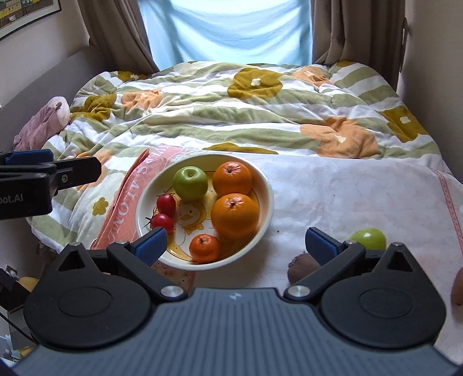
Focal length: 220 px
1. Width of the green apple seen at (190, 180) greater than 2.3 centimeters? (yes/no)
yes
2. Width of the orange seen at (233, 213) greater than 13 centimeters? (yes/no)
no
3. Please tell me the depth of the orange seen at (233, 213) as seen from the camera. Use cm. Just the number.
25.6
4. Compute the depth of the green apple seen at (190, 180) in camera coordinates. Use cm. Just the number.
30.3
